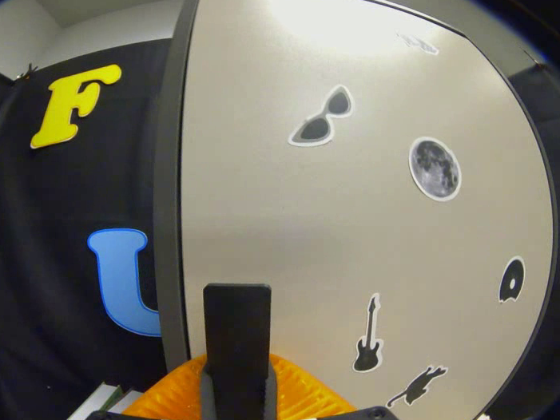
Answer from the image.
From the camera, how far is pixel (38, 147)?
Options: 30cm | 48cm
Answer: 48cm
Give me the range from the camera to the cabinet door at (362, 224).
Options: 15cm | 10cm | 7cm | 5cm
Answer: 15cm
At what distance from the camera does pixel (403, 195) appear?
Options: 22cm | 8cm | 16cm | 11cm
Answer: 16cm
